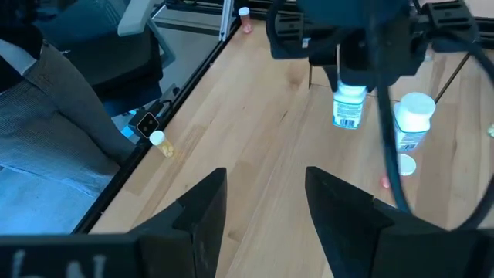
I want to add a text label beside the white-capped bottle near column 350, row 95 on its side facing the gripper. Should it go to the left or right of the white-capped bottle near column 350, row 95?
Answer:
left
If a gradient fades the image to black at its top edge, which of the white-capped bottle near column 350, row 95 or the white cap near column 157, row 138 would be dimmed more?
Answer:
the white-capped bottle
Suppose the picture is spun 180°: on which side of the white cap near column 157, row 138 does the white-capped bottle near column 350, row 95 land, right or left?
Answer:
left
If the right half of the photo were blacked out, could you still see the white cap near column 157, row 138?
Answer:
yes
If the camera's near clipping plane were pushed steadily outward, which of the white cap near column 157, row 138 or the white-capped bottle near column 350, row 95 would get clipped first?
Answer:
the white-capped bottle
If the camera's view of one object were obstructed by the other after lining them up, which would be getting obstructed, the white cap near column 157, row 138 or the white-capped bottle near column 350, row 95?
Answer:
the white cap
